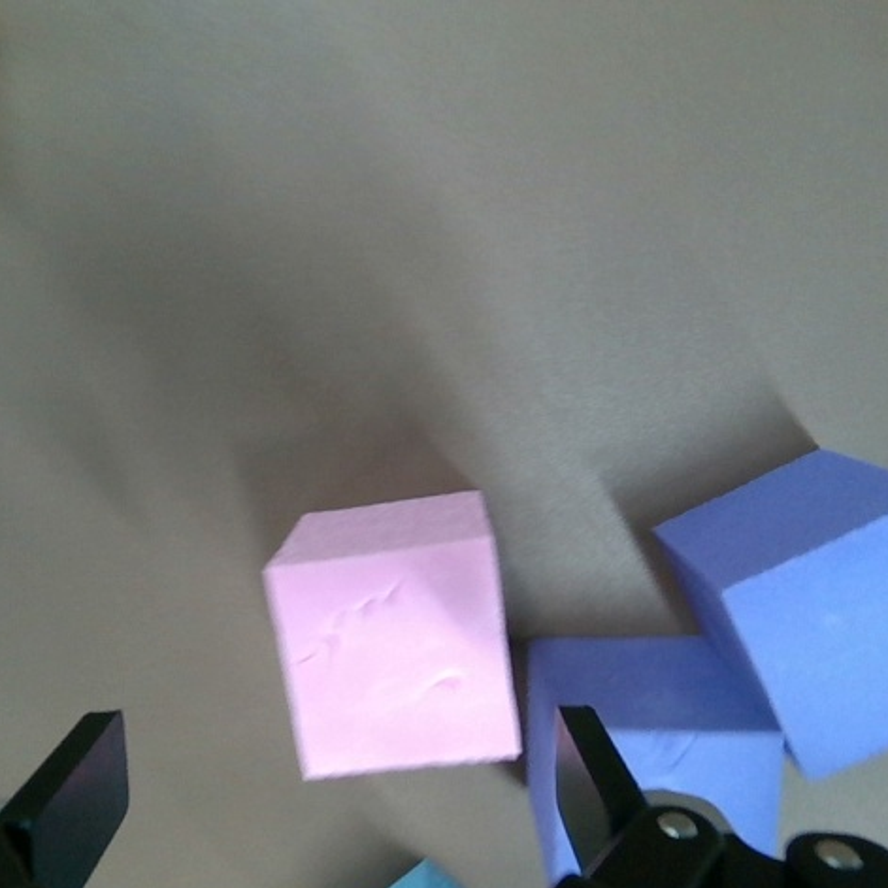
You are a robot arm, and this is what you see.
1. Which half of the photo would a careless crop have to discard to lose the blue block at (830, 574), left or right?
right
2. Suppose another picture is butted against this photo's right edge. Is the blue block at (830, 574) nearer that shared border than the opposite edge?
yes
